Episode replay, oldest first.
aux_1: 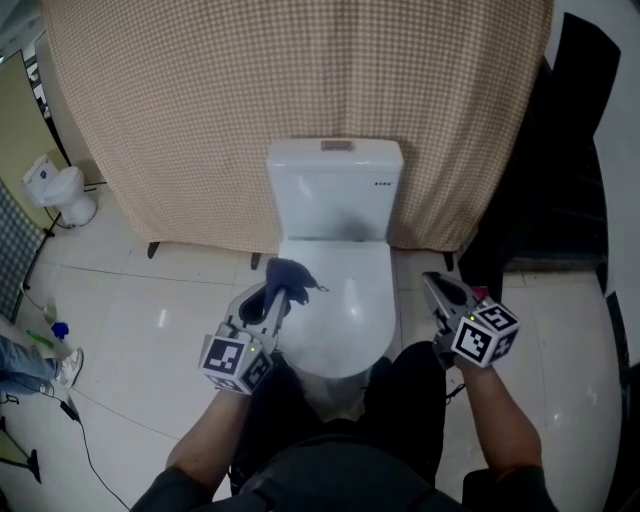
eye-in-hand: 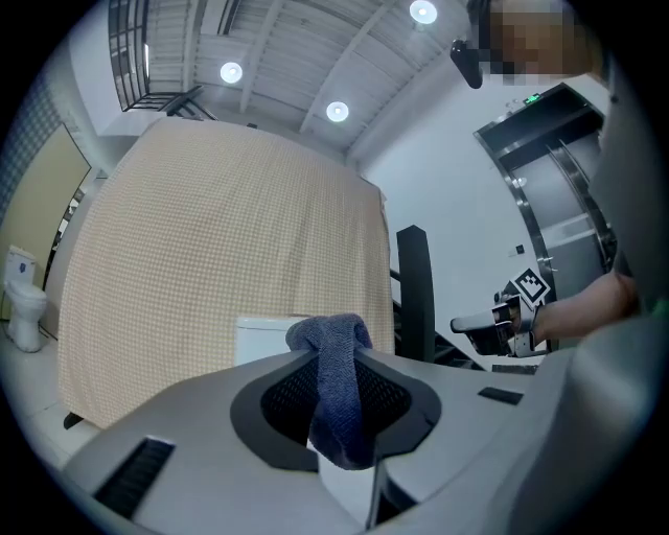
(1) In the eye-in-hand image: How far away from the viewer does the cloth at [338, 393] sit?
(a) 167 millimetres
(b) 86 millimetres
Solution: (b) 86 millimetres
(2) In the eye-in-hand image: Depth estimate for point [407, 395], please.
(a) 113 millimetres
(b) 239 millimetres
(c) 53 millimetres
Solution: (c) 53 millimetres
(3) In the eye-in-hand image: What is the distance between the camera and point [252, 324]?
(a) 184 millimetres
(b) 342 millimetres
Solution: (b) 342 millimetres
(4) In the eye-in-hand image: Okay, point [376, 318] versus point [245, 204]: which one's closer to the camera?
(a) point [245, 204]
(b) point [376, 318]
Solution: (a) point [245, 204]
